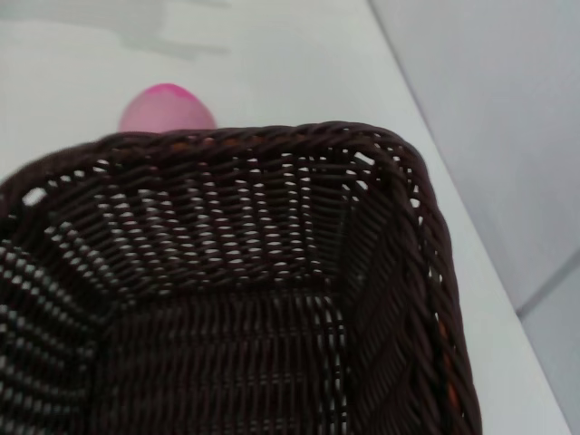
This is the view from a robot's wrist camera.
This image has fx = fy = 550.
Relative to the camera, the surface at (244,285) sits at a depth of 14.6 inches.
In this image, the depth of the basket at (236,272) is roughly 14.4 inches.
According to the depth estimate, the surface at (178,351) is 13.5 inches from the camera.
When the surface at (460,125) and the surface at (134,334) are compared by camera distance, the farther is the surface at (460,125).
